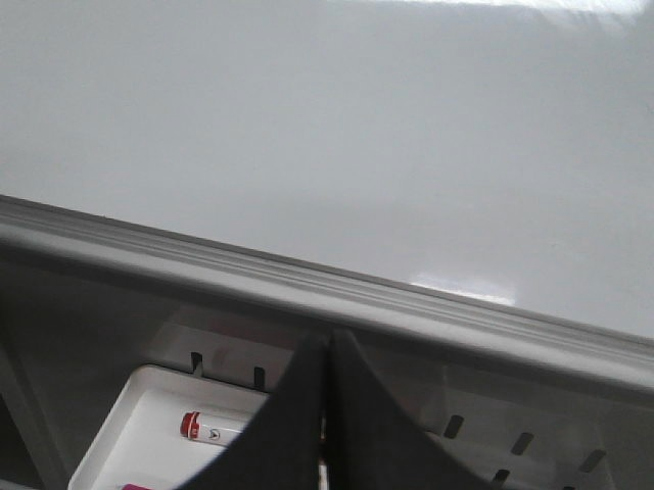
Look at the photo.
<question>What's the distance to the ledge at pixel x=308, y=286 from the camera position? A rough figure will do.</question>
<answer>Close to 21 centimetres.</answer>
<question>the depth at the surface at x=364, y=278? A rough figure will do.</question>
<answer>20 centimetres from the camera.</answer>
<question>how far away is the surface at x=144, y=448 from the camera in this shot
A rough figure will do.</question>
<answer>Estimated at 30 centimetres.</answer>
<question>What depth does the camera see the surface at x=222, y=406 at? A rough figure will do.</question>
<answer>The camera is 31 centimetres from the surface at x=222, y=406.</answer>
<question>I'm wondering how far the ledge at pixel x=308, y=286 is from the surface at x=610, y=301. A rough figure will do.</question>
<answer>The distance is about 12 centimetres.</answer>
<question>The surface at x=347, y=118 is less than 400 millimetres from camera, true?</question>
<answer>Yes</answer>
